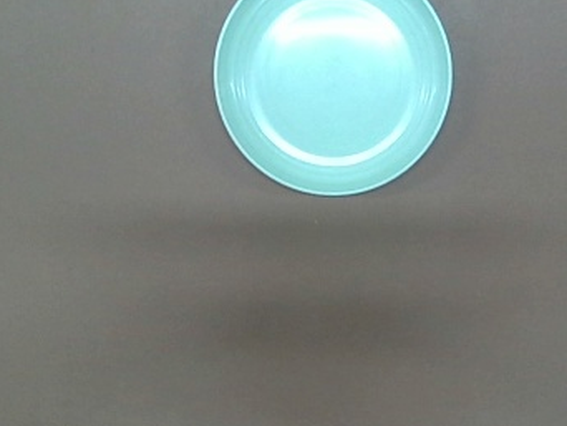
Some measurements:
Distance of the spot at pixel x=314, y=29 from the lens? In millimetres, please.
Roughly 538 mm.
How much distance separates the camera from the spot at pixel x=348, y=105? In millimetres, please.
549 mm from the camera.
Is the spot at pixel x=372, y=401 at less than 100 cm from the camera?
Yes
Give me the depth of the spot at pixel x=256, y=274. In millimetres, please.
590 mm from the camera.
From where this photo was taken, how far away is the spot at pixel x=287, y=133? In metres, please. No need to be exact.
It's about 0.56 m away.
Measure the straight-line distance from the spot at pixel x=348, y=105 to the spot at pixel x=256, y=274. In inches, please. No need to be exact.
Around 7 in, point to point.
